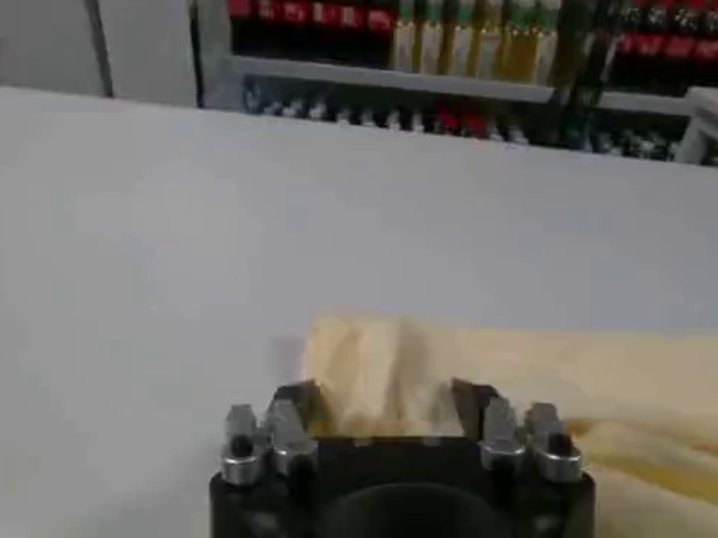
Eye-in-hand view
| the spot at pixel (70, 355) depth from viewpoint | 24.9 centimeters |
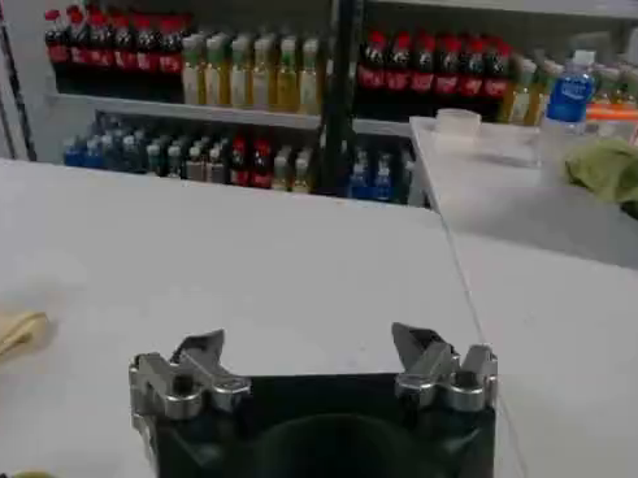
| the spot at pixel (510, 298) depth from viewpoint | 44.3 centimeters |
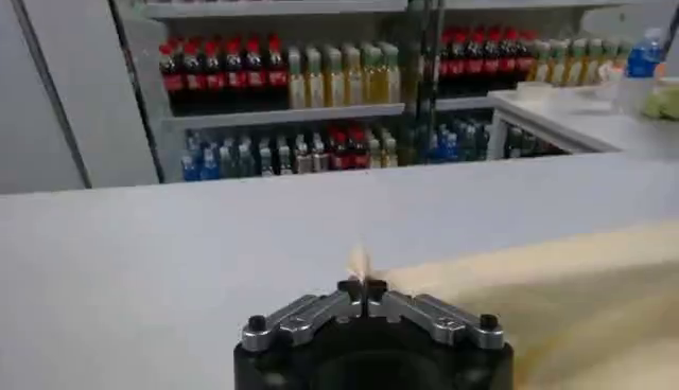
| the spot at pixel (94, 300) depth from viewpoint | 35.6 centimeters |
